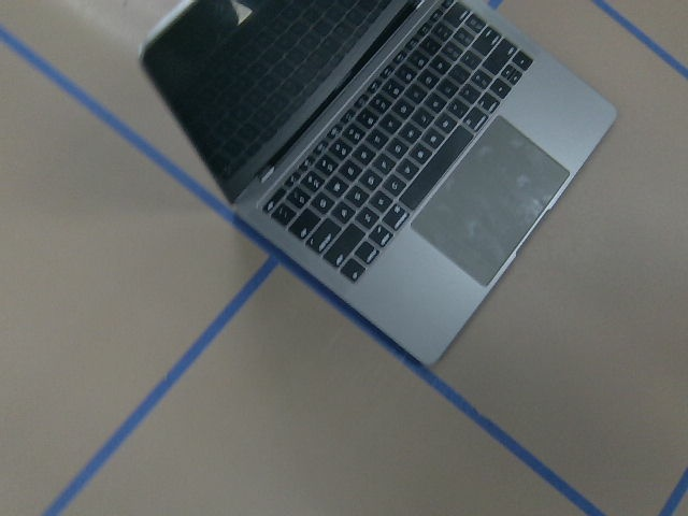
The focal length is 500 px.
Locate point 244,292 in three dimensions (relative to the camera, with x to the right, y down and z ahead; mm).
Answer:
(-82, 27, 410)

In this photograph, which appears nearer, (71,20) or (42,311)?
(42,311)

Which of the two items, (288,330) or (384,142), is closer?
(288,330)

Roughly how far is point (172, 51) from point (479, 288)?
0.30 m

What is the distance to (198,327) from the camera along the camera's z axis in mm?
402

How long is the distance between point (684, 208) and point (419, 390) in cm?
30.7

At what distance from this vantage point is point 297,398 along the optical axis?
0.40 meters

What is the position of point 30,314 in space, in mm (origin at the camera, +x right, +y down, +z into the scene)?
(-245, 42, 388)

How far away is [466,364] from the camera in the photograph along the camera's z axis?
42.2 centimetres

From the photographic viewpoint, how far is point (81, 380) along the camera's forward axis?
1.266ft

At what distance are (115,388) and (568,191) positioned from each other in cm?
42.1

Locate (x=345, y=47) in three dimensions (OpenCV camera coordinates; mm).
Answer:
(1, -165, 387)

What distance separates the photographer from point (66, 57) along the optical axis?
42.1cm

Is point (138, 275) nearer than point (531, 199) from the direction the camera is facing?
Yes

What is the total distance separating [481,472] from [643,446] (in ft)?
0.48

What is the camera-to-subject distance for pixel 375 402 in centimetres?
40.9

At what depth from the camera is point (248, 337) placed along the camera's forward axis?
0.41 meters

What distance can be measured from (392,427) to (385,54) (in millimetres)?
326

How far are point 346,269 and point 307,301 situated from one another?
0.04 m

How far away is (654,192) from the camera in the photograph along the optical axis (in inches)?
18.40

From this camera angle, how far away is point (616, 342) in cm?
44.0
